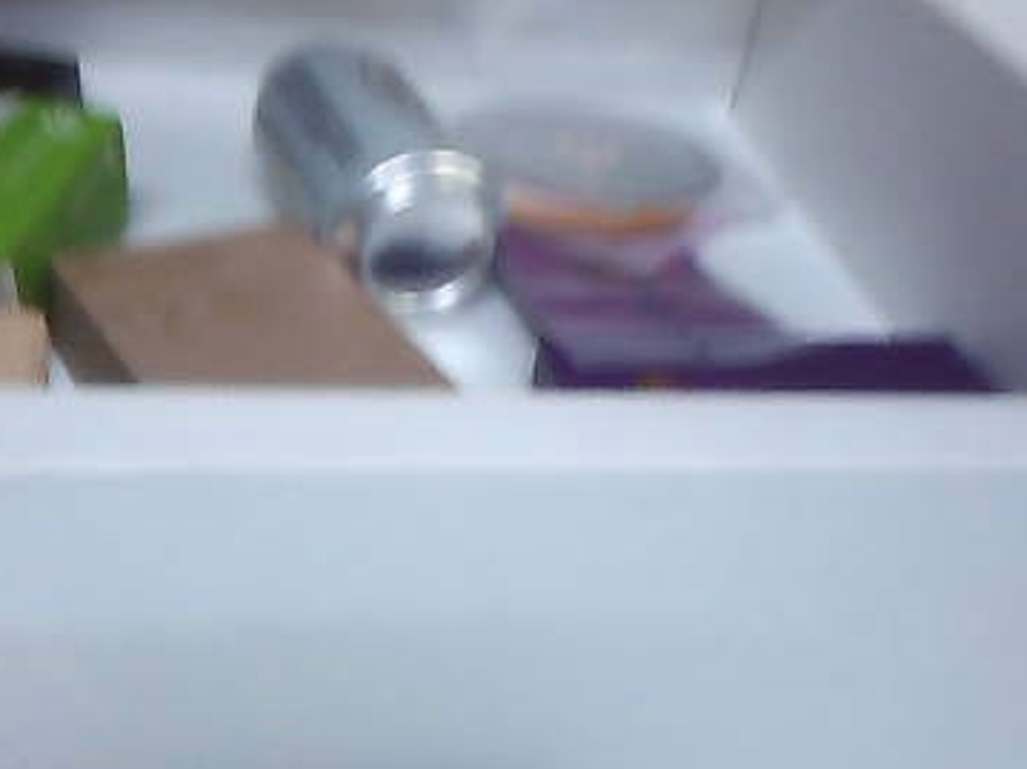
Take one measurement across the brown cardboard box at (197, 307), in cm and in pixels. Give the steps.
True span ~ 9.7 cm
Edge pixels: (52, 307), (379, 307)
Span in pixels = 379 - 52 = 327 px
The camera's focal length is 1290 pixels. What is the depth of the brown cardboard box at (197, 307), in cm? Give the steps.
Distance from the camera = focal length * true span / span in pixels = 1290 * 9.7 / 327 = 38.3 cm
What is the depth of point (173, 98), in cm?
56.5
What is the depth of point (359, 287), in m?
0.41
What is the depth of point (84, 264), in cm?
39.7
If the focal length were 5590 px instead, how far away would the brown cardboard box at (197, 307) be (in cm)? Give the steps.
Distance from the camera = focal length * true span / span in pixels = 5590 * 9.7 / 327 = 165.8 cm
